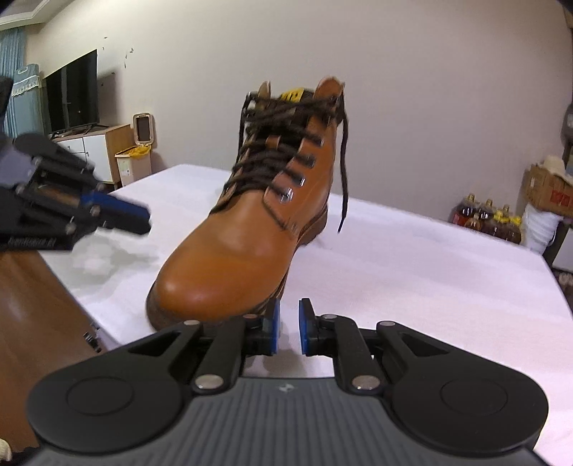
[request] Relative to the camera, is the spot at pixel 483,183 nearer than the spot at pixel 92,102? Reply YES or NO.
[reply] YES
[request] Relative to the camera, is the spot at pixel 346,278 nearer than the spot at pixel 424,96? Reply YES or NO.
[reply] YES
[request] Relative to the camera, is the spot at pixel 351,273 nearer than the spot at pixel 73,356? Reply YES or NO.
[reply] YES
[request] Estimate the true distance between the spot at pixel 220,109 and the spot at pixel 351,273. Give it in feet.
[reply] About 6.5 feet.
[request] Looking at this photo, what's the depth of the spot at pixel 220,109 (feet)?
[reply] The spot at pixel 220,109 sits about 6.1 feet away.
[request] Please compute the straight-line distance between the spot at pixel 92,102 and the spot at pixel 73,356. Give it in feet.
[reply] 8.0 feet
